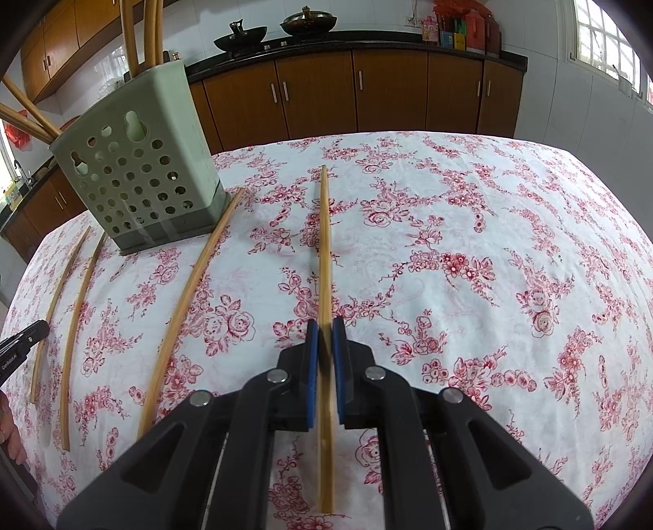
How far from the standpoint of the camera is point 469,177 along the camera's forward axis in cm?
20.8

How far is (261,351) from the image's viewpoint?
122 mm

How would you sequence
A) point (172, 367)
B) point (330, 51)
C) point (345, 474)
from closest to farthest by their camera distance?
point (345, 474)
point (172, 367)
point (330, 51)

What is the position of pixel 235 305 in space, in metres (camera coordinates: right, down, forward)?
(-0.054, 0.023, 0.142)

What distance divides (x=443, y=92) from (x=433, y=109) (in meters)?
0.121

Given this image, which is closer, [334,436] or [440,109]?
[334,436]

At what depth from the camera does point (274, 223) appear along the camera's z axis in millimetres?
186

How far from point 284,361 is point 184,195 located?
14.7 centimetres

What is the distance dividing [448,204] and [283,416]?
0.626ft

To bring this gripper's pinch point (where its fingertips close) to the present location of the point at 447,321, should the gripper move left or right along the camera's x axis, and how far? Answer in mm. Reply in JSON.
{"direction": "right", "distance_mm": 64}

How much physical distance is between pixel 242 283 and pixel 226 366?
54mm

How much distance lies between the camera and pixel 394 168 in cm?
22.5

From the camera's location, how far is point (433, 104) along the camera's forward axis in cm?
106.7

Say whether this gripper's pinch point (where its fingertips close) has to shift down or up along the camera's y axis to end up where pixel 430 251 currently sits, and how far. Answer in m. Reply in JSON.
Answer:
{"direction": "up", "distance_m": 0.046}

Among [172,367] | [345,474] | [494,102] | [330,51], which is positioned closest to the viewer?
[345,474]

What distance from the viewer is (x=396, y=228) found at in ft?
0.558

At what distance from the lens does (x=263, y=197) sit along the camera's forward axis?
21.1 cm

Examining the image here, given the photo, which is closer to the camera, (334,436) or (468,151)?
(334,436)

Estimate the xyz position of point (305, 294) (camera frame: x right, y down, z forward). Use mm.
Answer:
(-12, 16, 142)

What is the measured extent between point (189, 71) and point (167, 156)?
175.5 centimetres

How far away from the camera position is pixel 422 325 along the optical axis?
0.122 m

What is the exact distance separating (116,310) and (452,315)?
23.6 centimetres

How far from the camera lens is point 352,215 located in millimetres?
183

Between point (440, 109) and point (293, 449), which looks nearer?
point (293, 449)

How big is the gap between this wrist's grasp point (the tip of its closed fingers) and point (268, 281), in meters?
0.050

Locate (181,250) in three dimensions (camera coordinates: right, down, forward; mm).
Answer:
(-117, -13, 178)

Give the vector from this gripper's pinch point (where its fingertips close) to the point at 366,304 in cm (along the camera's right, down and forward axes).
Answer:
(2.1, -1.5, 0.5)
